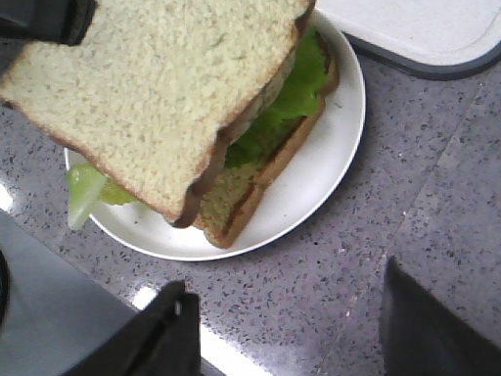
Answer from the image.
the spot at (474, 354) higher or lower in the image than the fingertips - lower
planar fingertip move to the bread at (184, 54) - 47 millimetres to the left, 47 millimetres up
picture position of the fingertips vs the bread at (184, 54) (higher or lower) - lower
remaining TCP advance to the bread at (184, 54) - 131 millimetres
